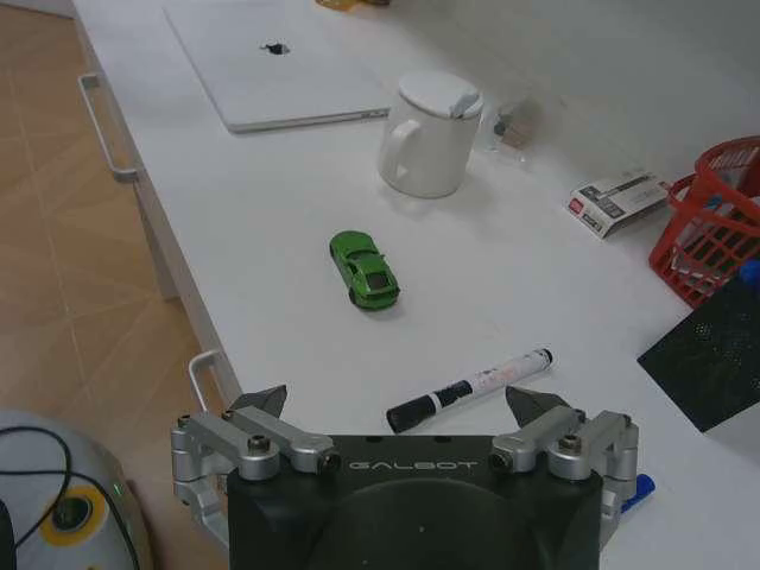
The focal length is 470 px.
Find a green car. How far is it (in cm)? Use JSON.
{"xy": [365, 270], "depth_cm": 36.9}
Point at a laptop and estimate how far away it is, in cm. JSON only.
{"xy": [279, 71], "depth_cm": 56.6}
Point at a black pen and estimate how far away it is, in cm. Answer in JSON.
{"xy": [469, 388], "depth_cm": 33.3}
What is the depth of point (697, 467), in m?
0.340
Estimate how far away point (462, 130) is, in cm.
42.8
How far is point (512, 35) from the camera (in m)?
0.723
